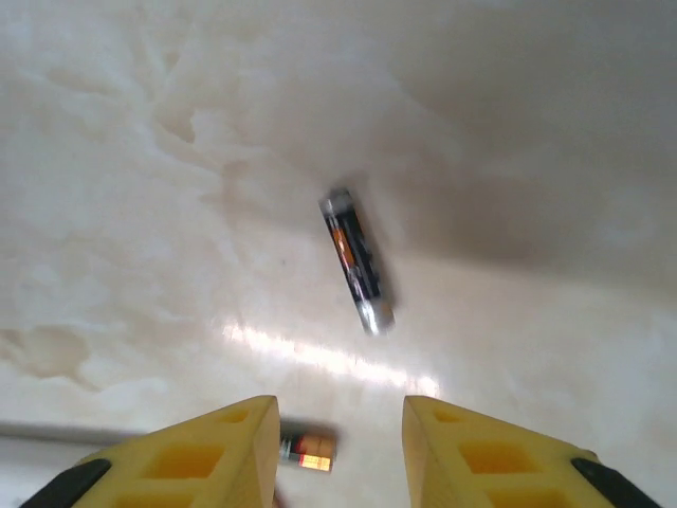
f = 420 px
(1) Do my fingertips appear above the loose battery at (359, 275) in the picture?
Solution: No.
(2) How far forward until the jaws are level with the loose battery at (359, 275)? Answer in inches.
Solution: Approx. 1.5 in.
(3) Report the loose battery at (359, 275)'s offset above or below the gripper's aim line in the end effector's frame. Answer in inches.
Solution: You need 0.6 in up.
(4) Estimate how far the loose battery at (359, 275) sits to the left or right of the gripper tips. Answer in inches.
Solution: It comes to 0.2 in to the right.
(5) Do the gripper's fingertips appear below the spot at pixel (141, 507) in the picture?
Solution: No.
